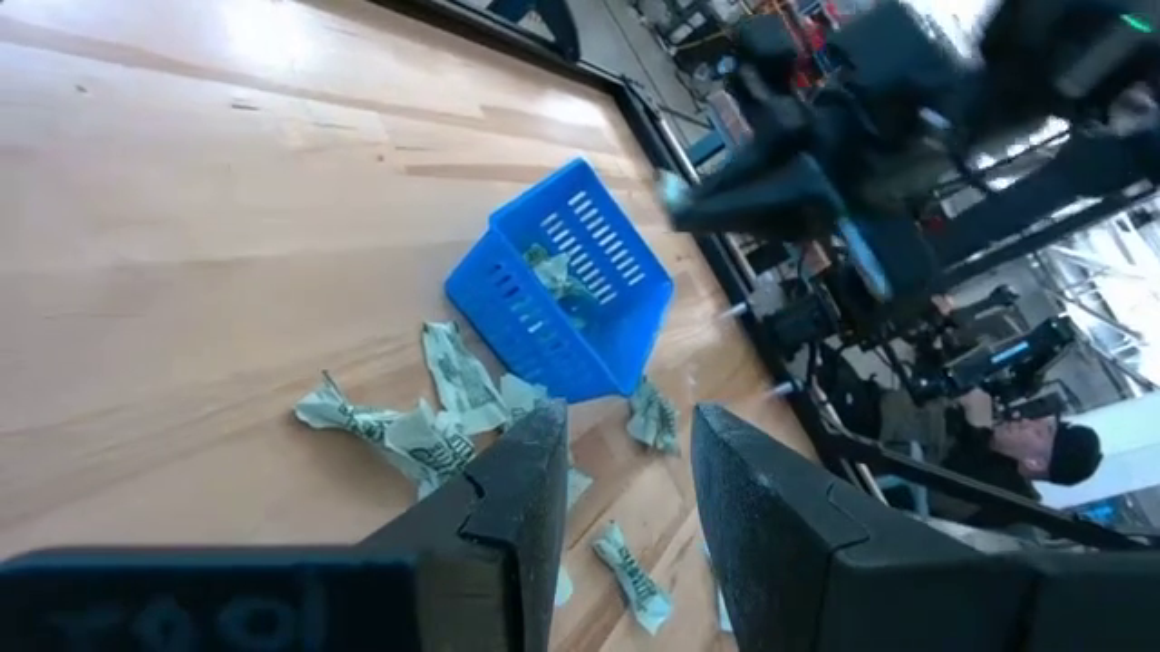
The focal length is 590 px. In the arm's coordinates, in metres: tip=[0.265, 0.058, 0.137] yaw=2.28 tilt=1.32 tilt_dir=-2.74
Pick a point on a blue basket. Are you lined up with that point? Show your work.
Blue basket: pixel (586, 361)
Going straight down, the gripper lands at: (248, 628)
Error right in the image ≈ 0.086 m
Error up in the image ≈ 0.140 m
Image right, in the arm's axes = (cos(yaw), sin(yaw)) = (cos(2.28), sin(2.28)) = (-0.651, 0.759)
Image up, in the arm's axes = (-sin(yaw), cos(yaw)) = (-0.759, -0.651)
Move = error right · image right + error up · image up = 0.086 · (-0.651, 0.759) + 0.140 · (-0.759, -0.651) = (-0.162, -0.026) m
Goal = tip + move = (0.265, 0.058) + (-0.162, -0.026) = (0.103, 0.032) m
Distance to move = √((-0.162)² + (-0.026)²) = 0.164 m
Lined up (within 0.02 m)? 0.164 ≥ 0.02, so no
